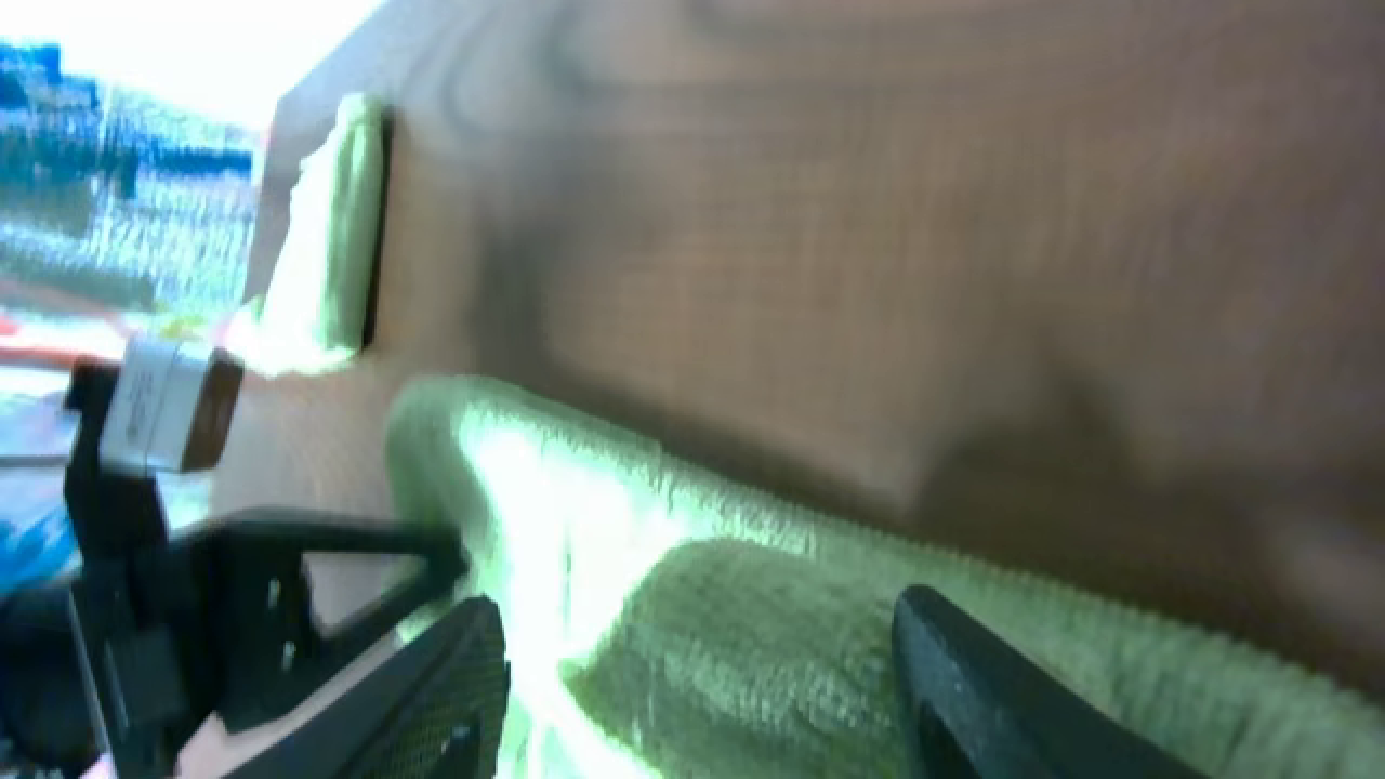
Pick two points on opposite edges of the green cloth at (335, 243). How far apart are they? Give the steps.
True size ≈ 16.6 cm
Edge pixels: (279, 374), (382, 138)
Size in pixels = √((382 - 279)² + (374 - 138)²) = 257 px
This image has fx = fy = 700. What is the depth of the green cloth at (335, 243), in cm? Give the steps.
Distance = focal length · true size / size in pixels = 700 · 16.6 / 257 = 45.2 cm
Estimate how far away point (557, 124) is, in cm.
26.5
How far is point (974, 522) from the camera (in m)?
0.12
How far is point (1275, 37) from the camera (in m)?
0.10
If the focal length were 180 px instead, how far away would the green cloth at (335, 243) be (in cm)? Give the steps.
Distance = focal length · true size / size in pixels = 180 · 16.6 / 257 = 11.6 cm
